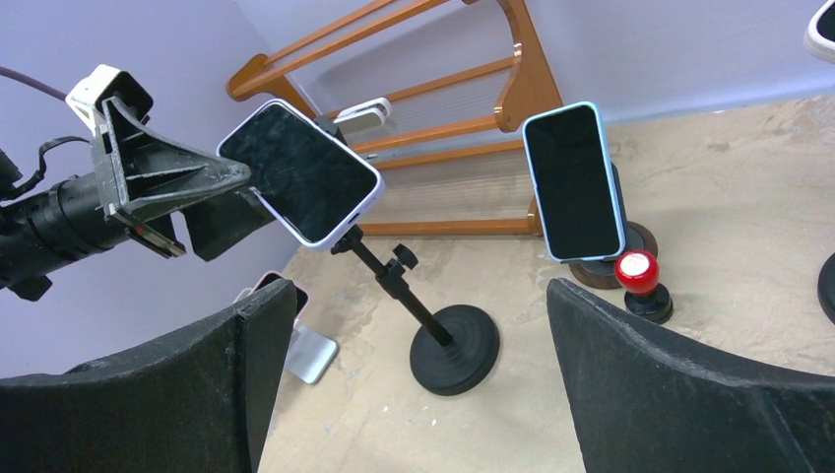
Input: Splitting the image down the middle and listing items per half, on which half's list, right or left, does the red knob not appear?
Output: Left.
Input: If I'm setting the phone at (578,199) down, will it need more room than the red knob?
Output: Yes.
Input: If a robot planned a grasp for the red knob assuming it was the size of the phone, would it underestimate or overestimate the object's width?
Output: Overestimate.
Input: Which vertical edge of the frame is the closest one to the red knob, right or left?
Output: Right.
